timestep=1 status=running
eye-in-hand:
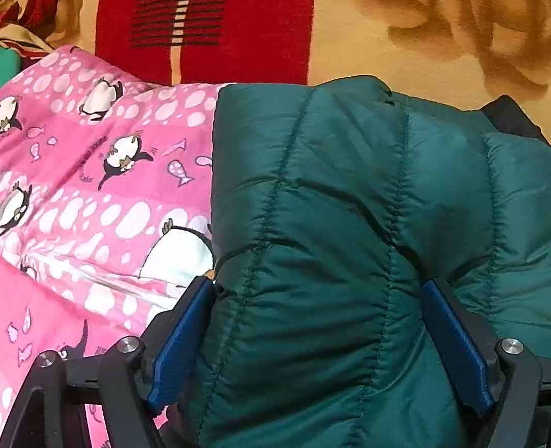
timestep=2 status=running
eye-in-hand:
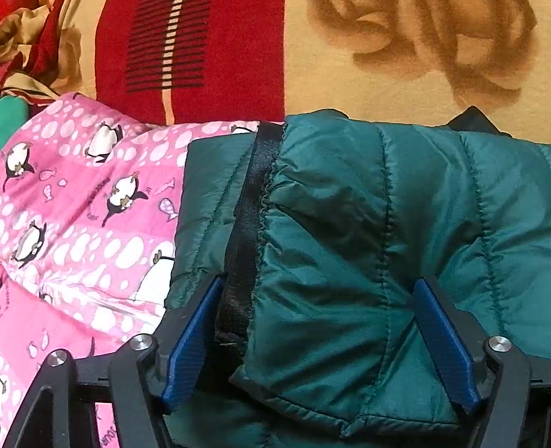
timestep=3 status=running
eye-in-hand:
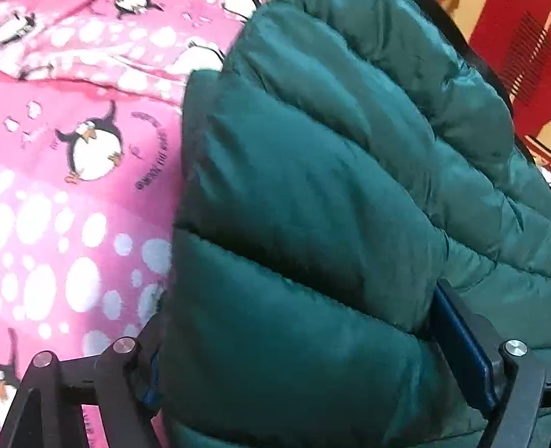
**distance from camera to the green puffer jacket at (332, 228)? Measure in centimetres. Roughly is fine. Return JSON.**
{"value_cm": 7}

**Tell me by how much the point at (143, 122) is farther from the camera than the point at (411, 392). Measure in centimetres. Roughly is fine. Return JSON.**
{"value_cm": 9}

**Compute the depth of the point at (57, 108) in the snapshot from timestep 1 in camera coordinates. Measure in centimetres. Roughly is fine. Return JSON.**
{"value_cm": 25}

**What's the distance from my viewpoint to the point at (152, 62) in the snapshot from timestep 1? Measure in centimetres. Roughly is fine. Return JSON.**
{"value_cm": 28}

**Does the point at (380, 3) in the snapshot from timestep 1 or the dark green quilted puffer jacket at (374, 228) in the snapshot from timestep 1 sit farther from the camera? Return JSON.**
{"value": "point at (380, 3) in the snapshot from timestep 1"}

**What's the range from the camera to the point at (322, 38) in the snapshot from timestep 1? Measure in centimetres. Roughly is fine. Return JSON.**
{"value_cm": 22}

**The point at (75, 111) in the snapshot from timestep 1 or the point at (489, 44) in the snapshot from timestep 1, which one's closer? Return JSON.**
{"value": "point at (489, 44) in the snapshot from timestep 1"}

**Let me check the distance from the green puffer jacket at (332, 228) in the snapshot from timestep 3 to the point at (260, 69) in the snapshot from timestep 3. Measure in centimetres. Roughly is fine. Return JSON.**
{"value_cm": 5}

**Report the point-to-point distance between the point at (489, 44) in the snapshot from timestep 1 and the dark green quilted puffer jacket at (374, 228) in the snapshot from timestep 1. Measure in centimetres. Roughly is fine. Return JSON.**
{"value_cm": 20}

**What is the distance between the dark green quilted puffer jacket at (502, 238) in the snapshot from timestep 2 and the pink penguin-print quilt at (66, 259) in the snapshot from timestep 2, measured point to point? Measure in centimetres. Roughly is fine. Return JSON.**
{"value_cm": 28}

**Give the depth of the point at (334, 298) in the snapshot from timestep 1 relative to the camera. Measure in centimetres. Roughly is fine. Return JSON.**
{"value_cm": 9}

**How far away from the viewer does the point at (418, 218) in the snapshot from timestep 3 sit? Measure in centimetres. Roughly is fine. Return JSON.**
{"value_cm": 9}

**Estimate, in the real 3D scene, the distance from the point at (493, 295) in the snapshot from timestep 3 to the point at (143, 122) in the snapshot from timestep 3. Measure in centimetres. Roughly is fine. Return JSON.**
{"value_cm": 20}

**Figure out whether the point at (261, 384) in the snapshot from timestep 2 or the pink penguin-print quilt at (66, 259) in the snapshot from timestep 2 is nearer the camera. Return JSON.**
{"value": "point at (261, 384) in the snapshot from timestep 2"}

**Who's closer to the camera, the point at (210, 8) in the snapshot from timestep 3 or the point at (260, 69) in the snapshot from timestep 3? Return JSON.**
{"value": "point at (260, 69) in the snapshot from timestep 3"}

